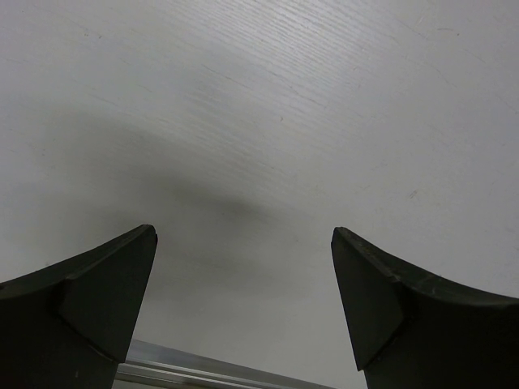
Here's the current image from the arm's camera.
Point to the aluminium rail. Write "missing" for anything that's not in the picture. (212, 371)
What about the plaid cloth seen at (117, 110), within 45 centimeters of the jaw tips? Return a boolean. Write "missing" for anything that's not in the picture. missing
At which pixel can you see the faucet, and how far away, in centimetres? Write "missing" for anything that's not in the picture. missing
